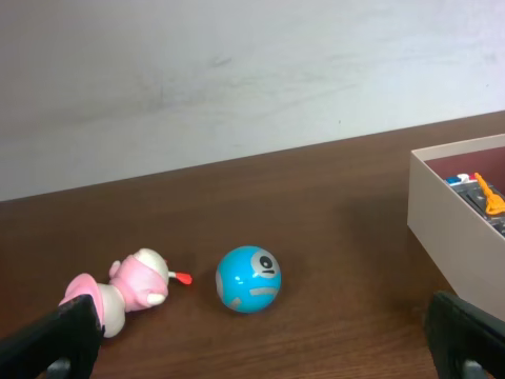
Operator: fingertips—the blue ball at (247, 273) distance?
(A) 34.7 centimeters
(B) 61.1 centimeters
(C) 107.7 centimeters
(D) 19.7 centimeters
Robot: (D) 19.7 centimeters
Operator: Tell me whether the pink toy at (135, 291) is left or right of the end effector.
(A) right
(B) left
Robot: (B) left
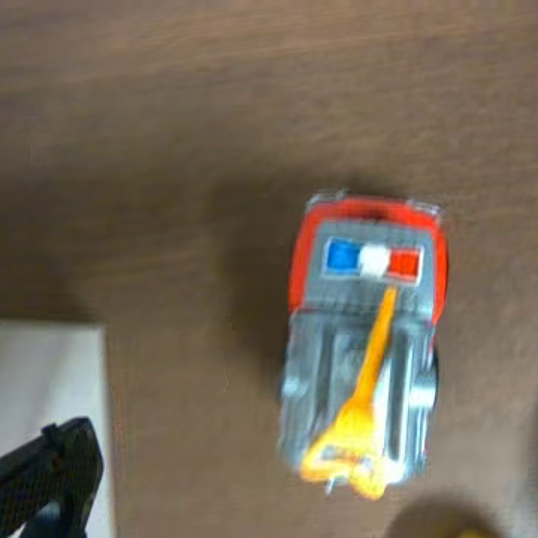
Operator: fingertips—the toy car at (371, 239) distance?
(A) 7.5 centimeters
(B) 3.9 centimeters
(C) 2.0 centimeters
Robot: (A) 7.5 centimeters
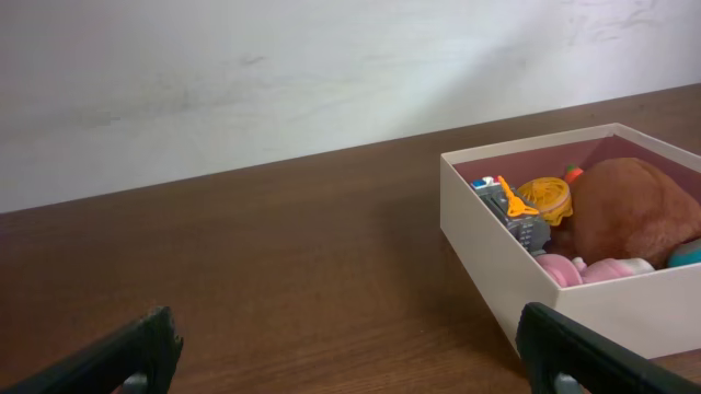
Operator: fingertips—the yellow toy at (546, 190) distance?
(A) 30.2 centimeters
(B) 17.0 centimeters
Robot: (A) 30.2 centimeters
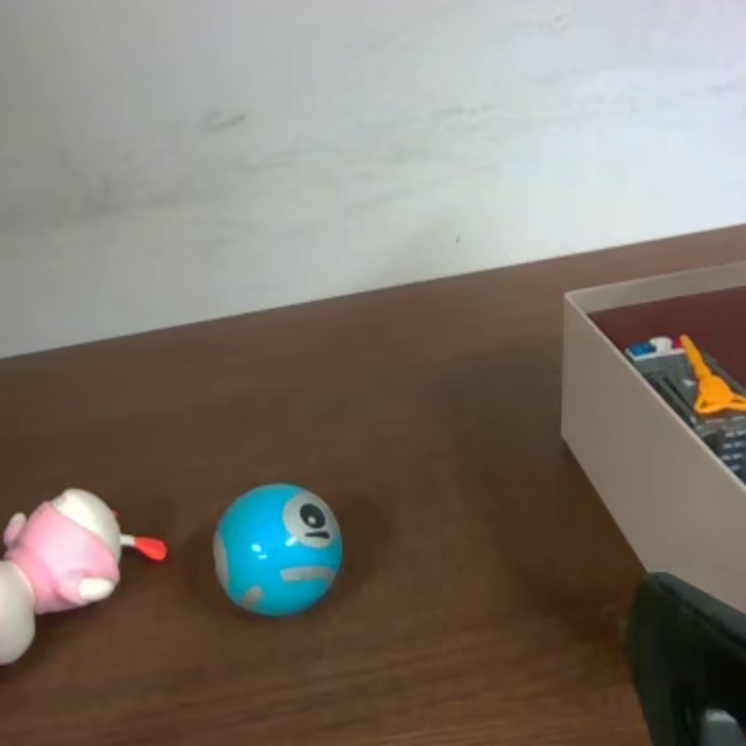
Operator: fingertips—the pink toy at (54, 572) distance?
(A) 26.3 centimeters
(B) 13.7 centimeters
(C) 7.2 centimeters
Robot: (A) 26.3 centimeters
